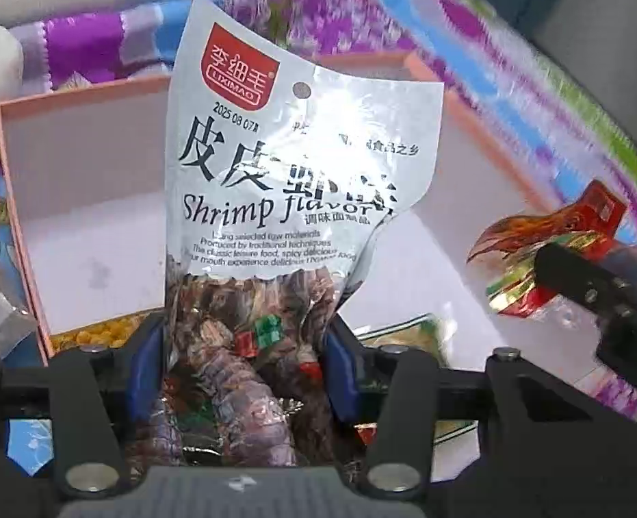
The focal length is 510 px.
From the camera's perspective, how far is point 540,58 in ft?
2.683

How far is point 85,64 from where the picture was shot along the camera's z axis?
0.426m

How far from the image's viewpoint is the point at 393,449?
2.83 inches

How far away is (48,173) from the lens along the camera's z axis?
1.026 ft

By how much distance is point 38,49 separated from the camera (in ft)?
1.265

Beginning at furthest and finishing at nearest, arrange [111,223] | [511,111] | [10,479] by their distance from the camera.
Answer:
[511,111] > [111,223] > [10,479]

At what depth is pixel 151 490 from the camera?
58 millimetres

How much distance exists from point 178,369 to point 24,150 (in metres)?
0.238

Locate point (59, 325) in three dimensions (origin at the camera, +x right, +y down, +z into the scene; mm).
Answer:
(-172, 48, 311)

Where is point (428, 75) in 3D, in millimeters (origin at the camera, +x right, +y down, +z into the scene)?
(97, -152, 409)

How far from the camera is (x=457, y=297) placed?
43.9 centimetres

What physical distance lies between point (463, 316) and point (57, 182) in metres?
0.342

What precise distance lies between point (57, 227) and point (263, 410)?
0.292 metres

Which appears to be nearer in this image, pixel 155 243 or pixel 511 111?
pixel 155 243

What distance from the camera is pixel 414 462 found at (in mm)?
69

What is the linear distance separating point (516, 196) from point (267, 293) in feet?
0.970

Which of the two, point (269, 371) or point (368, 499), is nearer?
point (368, 499)
